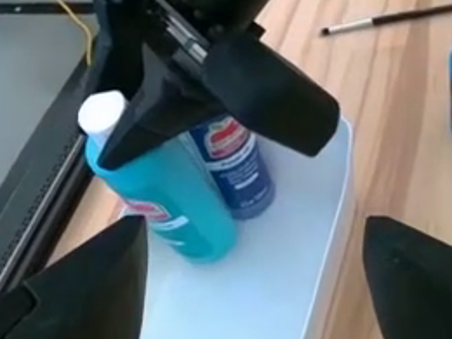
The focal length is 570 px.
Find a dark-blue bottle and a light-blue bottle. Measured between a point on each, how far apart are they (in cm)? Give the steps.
Dark-blue bottle: at (239, 169), depth ≈ 37.8 cm
Light-blue bottle: at (171, 204), depth ≈ 33.7 cm
Difference in the image plane ≈ 4.7 cm
Depth difference = 37.8 - 33.7 = 4.1 cm
Distance = √(difference in the image plane² + depth difference²) = √(4.7² + 4.1²) = 6.2 cm
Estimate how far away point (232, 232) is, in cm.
40.7
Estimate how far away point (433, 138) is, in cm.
42.8
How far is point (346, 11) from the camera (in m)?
0.54
